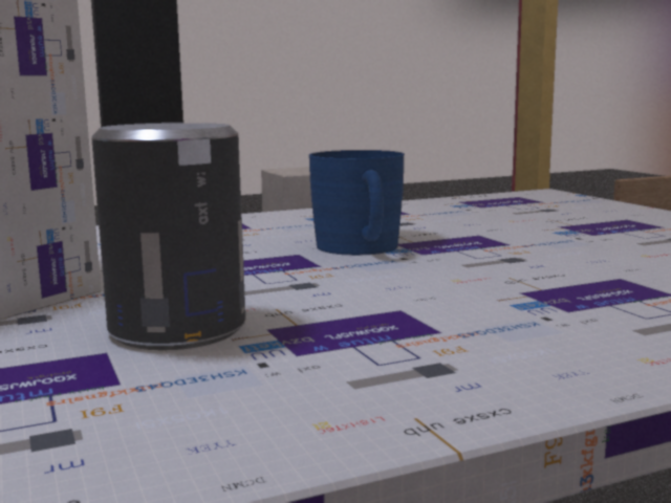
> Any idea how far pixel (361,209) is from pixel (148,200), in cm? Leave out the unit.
24.1
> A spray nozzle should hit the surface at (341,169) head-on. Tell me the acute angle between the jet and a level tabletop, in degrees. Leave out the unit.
1
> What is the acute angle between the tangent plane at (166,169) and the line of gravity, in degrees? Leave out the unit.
0
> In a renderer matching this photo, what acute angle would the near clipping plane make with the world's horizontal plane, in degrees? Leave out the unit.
78
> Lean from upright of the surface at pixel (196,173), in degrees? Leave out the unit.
0
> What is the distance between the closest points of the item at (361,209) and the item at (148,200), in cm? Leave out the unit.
14.9
